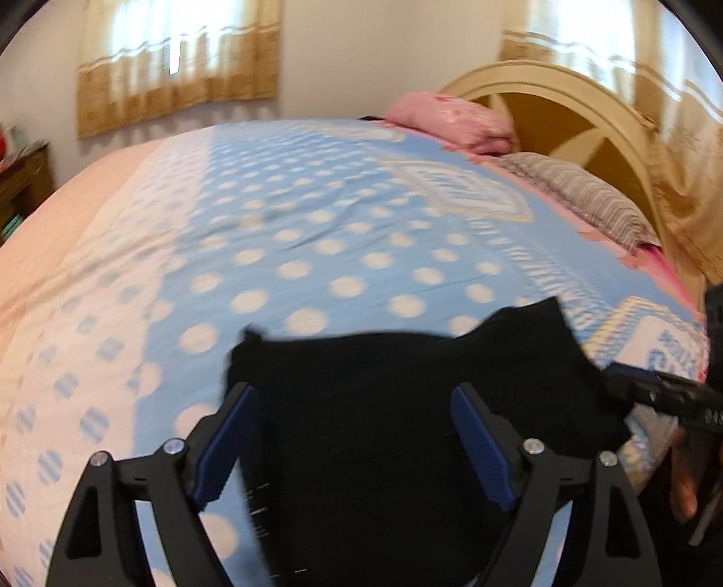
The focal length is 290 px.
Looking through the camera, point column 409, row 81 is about 1780 mm away.
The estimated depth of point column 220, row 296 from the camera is 245 mm.
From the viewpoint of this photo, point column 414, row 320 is 252 mm away.
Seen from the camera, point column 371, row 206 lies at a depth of 427 mm.
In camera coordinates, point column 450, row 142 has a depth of 1002 mm.
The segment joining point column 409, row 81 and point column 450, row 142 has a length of 1298 mm.
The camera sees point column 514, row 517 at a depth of 42 mm.
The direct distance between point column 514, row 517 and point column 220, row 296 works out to 265 mm.
